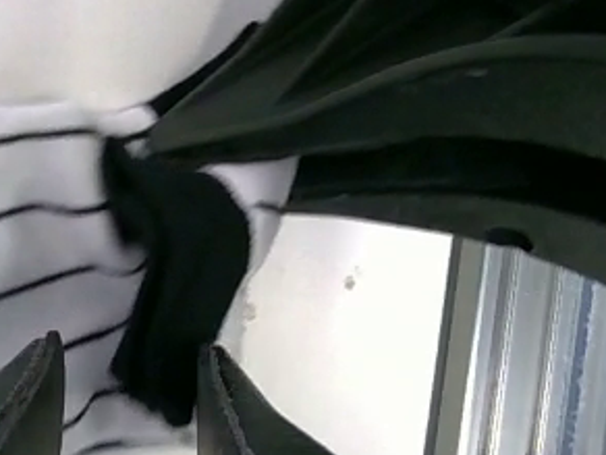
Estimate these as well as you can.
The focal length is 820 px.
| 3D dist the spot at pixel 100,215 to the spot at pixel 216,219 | 3 cm |
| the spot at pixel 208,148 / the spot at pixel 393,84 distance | 4 cm |
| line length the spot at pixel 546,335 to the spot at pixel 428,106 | 20 cm |
